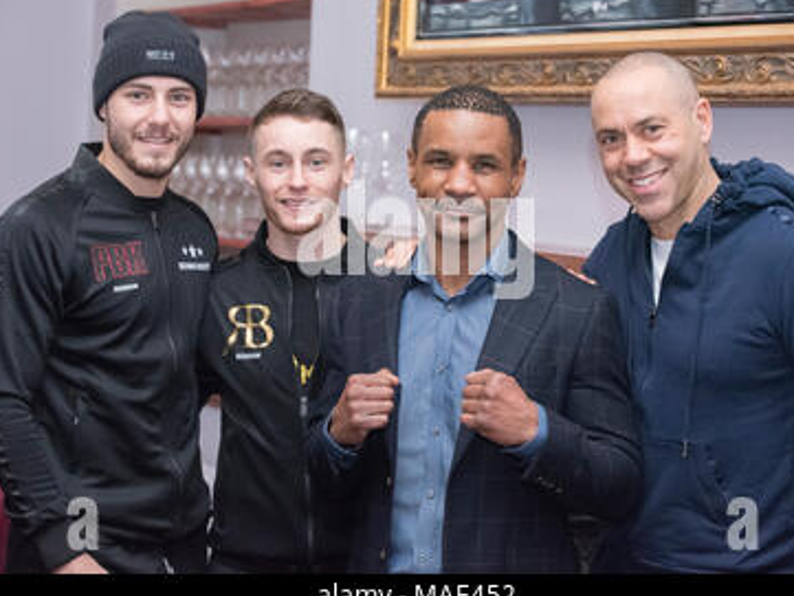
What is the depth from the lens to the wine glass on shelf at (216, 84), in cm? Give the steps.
Edges: (214, 47), (216, 113)
True size across the view ≈ 25.8 cm
Size in pixels = √((216 - 214)² + (113 - 47)²) = 66 px
Focal length ≈ 1130 px
Distance from the camera = focal length · true size / size in pixels = 1130 · 25.8 / 66 = 441.7 cm
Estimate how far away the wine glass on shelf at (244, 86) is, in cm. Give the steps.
Edges: (244, 49), (245, 113)
True size across the view ≈ 24.6 cm
Size in pixels = √((245 - 244)² + (113 - 49)²) = 64 px
Distance from the camera = focal length · true size / size in pixels = 1130 · 24.6 / 64 = 434.3 cm
